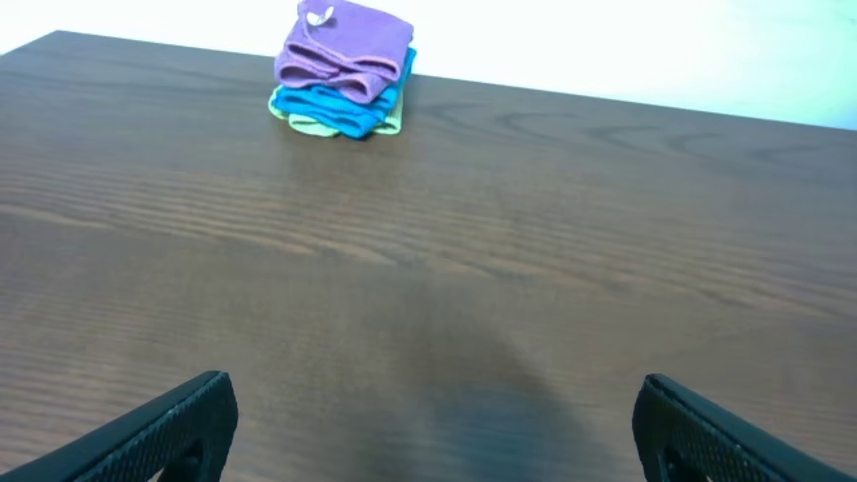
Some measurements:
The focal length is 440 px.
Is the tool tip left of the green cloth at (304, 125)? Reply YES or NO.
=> NO.
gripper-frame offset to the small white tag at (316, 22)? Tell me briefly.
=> Shift 10.8 cm left, 7.9 cm up and 38.1 cm forward.
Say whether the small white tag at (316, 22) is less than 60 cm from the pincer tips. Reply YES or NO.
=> YES.
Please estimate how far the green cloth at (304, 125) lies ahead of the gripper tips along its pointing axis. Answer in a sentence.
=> The along-axis distance from the fingertips to the green cloth at (304, 125) works out to 38.2 cm.
